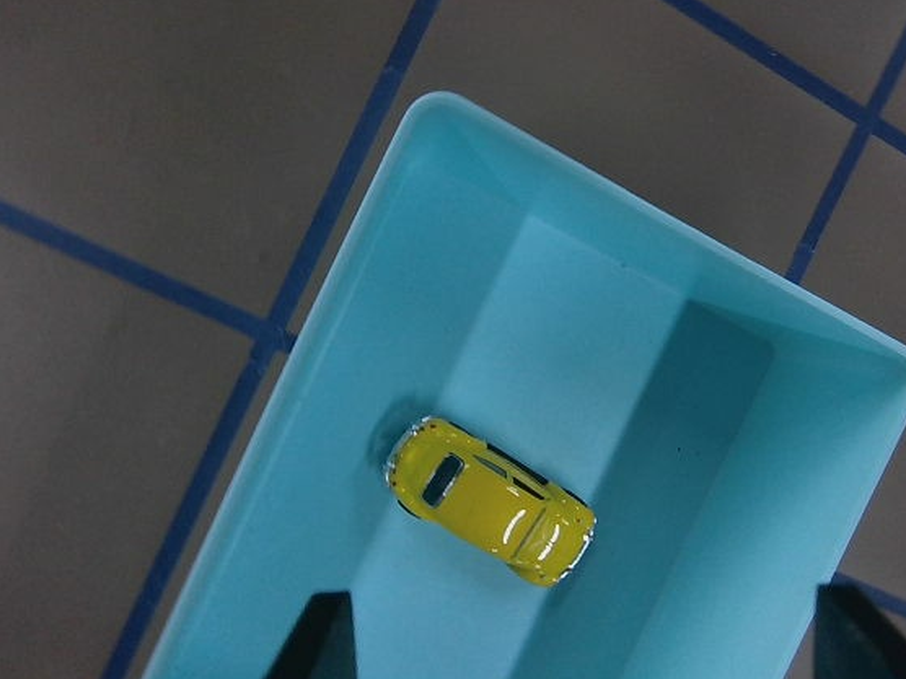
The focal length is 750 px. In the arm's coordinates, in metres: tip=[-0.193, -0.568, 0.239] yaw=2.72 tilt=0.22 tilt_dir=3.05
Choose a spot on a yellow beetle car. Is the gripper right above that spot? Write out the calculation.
Yellow beetle car: at (448, 477)
Going straight down, the gripper lands at: (462, 446)
Error right in the picture: about -0.007 m
Error up in the picture: about -0.014 m
Picture right, in the arm's axes = (cos(yaw), sin(yaw)) = (cos(2.72), sin(2.72)) = (-0.912, 0.409)
Picture up, in the arm's axes = (-sin(yaw), cos(yaw)) = (-0.409, -0.912)
Move = error right * picture right + error up * picture up = -0.007 * (-0.912, 0.409) + (-0.014) * (-0.409, -0.912) = (0.012, 0.010) m
Target = tip + move = (-0.193, -0.568) + (0.012, 0.010) = (-0.181, -0.558) m
Distance to move = sqrt(0.012^2 + 0.010^2) = 0.016 m
Lined up (within 0.02 m)? 0.016 < 0.02, so yes
